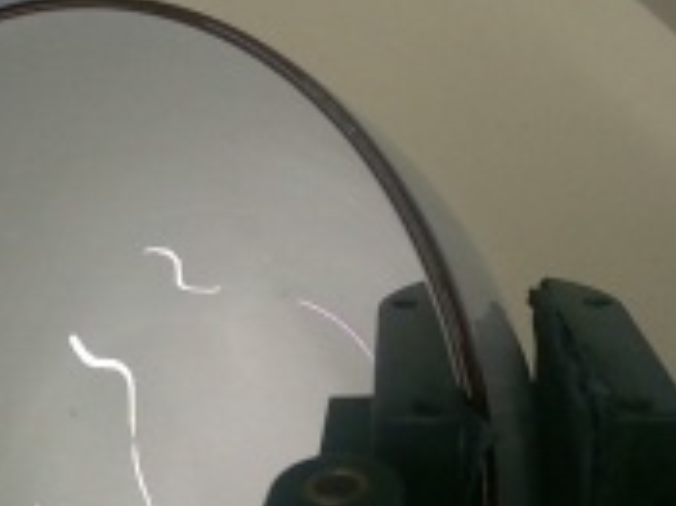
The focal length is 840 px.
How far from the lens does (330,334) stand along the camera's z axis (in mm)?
133

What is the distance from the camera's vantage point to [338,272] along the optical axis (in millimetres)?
127

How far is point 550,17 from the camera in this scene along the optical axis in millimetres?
235

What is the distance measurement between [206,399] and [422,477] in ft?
0.261

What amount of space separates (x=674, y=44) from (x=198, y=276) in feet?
0.492

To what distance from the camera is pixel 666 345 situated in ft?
0.657

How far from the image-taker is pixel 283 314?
0.445 feet

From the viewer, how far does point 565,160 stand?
22.3 cm

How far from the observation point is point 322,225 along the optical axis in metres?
0.123

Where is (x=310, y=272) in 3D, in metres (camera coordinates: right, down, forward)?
(-0.004, 0.003, 0.129)

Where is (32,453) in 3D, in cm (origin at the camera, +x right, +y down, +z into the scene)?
(-5.2, 3.5, 14.8)

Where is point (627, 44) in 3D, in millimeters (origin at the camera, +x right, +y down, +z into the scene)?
(79, -57, 223)

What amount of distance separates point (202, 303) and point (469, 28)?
142 mm

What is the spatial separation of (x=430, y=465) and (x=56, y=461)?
0.100 meters

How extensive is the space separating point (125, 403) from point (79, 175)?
0.048 m

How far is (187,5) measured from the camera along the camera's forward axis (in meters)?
0.290

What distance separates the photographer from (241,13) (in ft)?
0.917
